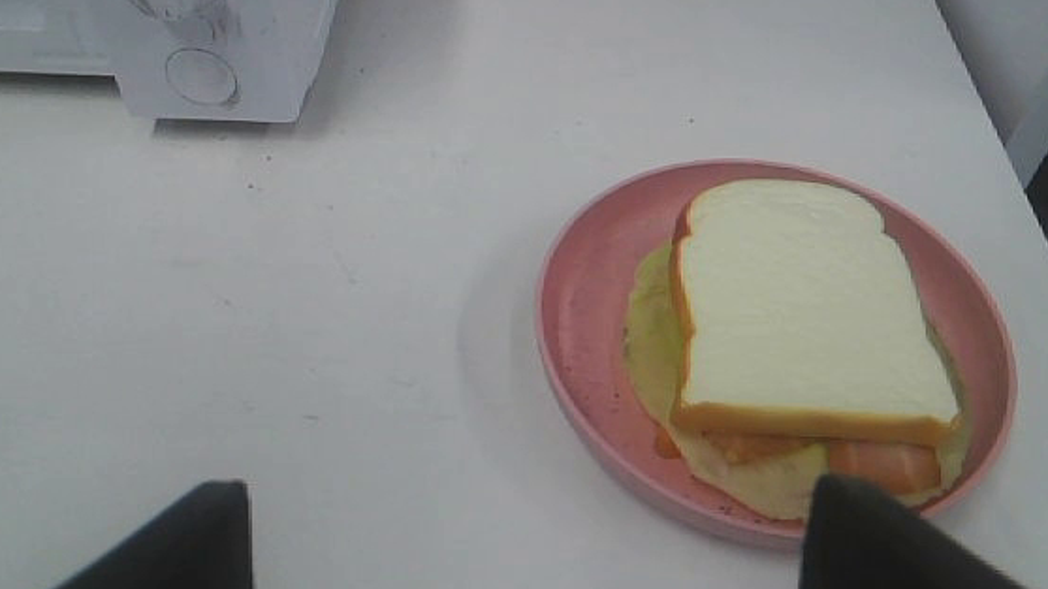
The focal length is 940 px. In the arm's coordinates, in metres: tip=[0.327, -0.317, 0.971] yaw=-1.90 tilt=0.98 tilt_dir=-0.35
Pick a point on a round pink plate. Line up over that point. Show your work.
Round pink plate: at (578, 341)
Where the gripper would land: below the image
Offset right in the image ≈ 0.037 m
Offset up in the image ≈ 0.190 m
Image right, in the arm's axes = (cos(yaw), sin(yaw)) = (cos(-1.90), sin(-1.90)) = (-0.323, -0.946)
Image up, in the arm's axes = (-sin(yaw), cos(yaw)) = (0.946, -0.323)
Move = offset right * image right + offset up * image up = 0.037 * (-0.323, -0.946) + 0.190 * (0.946, -0.323) = (0.168, -0.096) m
Goal = tip + move = (0.327, -0.317) + (0.168, -0.096) = (0.495, -0.413) m
Distance to move = sqrt(0.168^2 + (-0.096)^2) = 0.193 m
Already lined up (within 0.02 m)? 0.193 >= 0.02, so no
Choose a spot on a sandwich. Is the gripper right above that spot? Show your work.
Sandwich: at (809, 324)
Where the gripper would land: below the image
Offset right in the image ≈ 0.127 m
Offset up in the image ≈ 0.171 m
Image right, in the arm's axes = (cos(yaw), sin(yaw)) = (cos(-1.90), sin(-1.90)) = (-0.323, -0.946)
Image up, in the arm's axes = (-sin(yaw), cos(yaw)) = (0.946, -0.323)
Move = offset right * image right + offset up * image up = 0.127 * (-0.323, -0.946) + 0.171 * (0.946, -0.323) = (0.121, -0.175) m
Goal = tip + move = (0.327, -0.317) + (0.121, -0.175) = (0.448, -0.492) m
Distance to move = sqrt(0.121^2 + (-0.175)^2) = 0.213 m
Lined up (within 0.02 m)? 0.213 >= 0.02, so no
